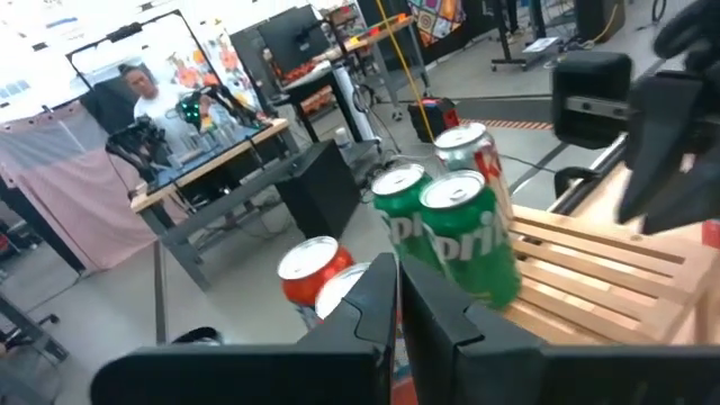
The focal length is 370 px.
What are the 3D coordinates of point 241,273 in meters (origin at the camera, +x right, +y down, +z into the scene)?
(-0.939, 0.525, 2.801)

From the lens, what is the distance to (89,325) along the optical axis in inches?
123.05

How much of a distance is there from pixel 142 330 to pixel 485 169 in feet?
10.090

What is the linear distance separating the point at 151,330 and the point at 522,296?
3.001 m

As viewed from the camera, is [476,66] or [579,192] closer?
[579,192]

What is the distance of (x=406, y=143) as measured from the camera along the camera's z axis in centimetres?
351.9

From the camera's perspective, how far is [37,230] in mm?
3879

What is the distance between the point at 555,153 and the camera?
2.379 meters

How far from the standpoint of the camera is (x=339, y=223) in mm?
2680

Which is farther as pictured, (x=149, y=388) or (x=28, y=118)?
(x=28, y=118)

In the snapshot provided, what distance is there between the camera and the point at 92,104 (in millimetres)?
3460

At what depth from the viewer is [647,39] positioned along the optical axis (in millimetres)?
3295

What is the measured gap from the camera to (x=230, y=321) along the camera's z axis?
2.355 metres

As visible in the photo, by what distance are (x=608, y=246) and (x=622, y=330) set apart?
0.314ft

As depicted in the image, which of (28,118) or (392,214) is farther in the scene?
(28,118)

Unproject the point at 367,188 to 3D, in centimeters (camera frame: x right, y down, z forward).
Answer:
(3.4, -14.9, 313.4)

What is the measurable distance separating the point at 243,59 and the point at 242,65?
0.329 ft

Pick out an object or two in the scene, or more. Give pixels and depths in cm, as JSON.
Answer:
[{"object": "green cans", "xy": [473, 235], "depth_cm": 28.5}]
